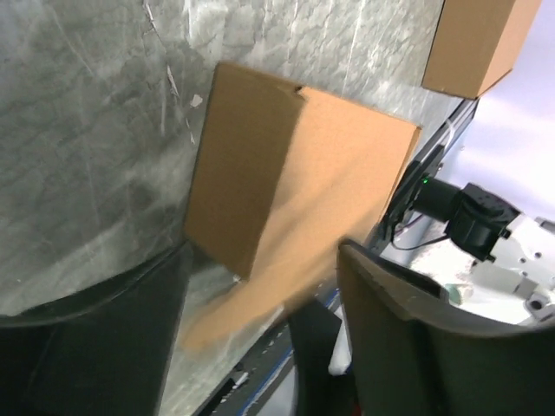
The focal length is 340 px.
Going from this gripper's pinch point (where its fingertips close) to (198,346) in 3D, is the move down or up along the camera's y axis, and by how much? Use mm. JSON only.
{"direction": "down", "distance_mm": 85}

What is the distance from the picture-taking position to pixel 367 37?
25.5 centimetres

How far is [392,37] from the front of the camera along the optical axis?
0.286 metres

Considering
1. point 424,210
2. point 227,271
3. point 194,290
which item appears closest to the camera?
point 194,290

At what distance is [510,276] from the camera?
87.1cm

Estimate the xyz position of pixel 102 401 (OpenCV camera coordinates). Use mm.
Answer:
(-40, 44, 77)

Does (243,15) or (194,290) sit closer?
(243,15)

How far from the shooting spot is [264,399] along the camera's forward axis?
1.378 feet

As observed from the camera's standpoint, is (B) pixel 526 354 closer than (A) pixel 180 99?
Yes

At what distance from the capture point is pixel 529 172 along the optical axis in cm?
71.3

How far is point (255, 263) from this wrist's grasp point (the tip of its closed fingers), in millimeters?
20

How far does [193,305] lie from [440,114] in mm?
471

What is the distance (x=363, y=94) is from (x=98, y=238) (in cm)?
23.6

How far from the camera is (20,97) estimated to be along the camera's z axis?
0.107 metres

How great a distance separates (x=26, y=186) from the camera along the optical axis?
11.9 centimetres

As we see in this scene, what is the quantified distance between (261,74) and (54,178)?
9.2 centimetres

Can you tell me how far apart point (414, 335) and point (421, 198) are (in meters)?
0.515

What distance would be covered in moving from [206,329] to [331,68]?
0.691 ft

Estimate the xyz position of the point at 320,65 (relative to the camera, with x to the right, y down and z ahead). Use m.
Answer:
(0.029, -0.096, 0.223)

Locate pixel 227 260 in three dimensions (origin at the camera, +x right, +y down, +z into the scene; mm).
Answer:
(-25, 26, 174)

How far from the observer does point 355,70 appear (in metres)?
0.261

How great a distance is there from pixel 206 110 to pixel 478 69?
318mm

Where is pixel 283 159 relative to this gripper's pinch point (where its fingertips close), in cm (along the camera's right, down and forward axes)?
(0.9, -3.9, -0.5)

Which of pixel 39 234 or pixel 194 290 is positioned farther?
pixel 194 290

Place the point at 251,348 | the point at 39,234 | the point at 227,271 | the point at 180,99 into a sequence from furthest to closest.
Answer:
the point at 251,348 > the point at 227,271 > the point at 180,99 > the point at 39,234

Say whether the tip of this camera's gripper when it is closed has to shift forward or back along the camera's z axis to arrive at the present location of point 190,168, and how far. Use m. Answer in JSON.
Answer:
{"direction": "forward", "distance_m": 0.026}

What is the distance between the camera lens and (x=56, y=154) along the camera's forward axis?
12.3 cm
